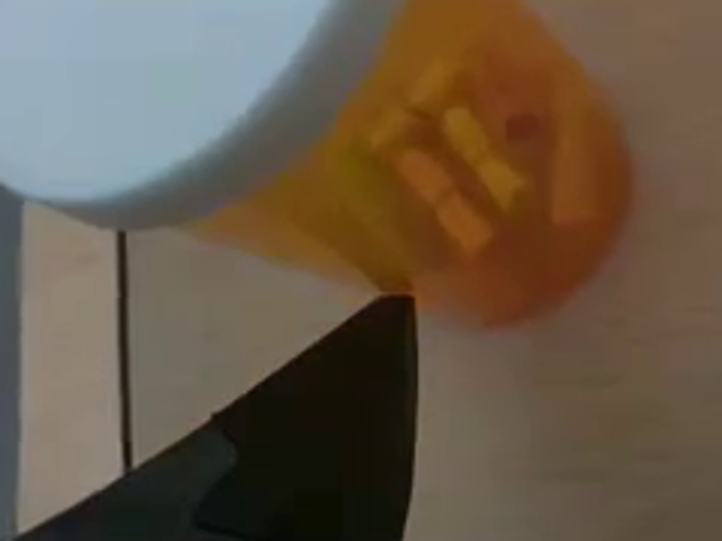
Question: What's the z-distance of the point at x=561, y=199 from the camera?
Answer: 4.2 inches

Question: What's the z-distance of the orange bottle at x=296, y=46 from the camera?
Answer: 2.5 inches

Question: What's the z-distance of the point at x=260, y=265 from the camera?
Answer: 6.0 inches

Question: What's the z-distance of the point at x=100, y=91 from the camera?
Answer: 2.9 inches

